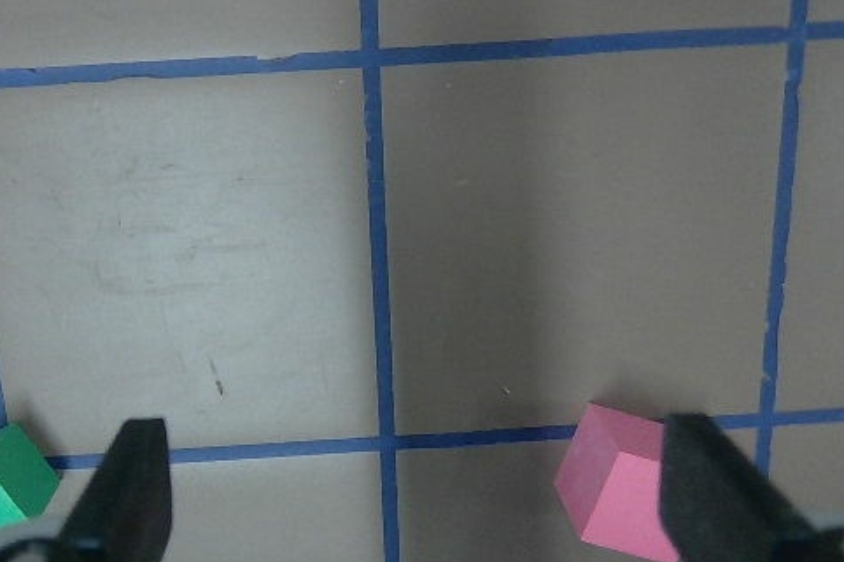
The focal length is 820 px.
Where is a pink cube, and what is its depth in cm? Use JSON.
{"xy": [608, 480], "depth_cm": 45.4}
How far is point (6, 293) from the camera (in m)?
0.487
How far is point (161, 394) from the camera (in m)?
0.505
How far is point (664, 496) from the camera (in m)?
0.143
